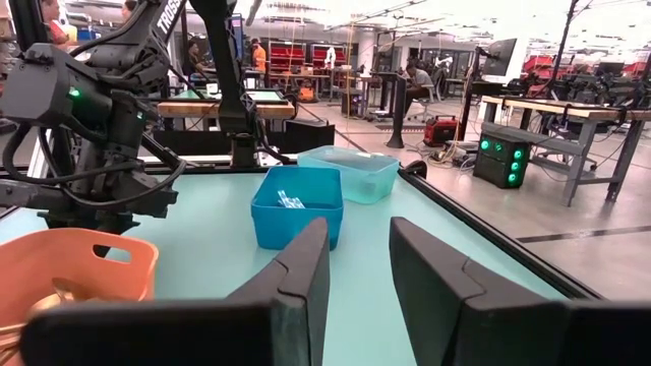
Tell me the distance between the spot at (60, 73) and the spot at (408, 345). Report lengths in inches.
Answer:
15.8
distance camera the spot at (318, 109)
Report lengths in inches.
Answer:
193.8
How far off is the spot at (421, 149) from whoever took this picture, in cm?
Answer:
481.3
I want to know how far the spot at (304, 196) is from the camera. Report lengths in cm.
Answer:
59.5
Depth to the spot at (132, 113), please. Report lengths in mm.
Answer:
370
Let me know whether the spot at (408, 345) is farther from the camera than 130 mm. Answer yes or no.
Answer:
yes
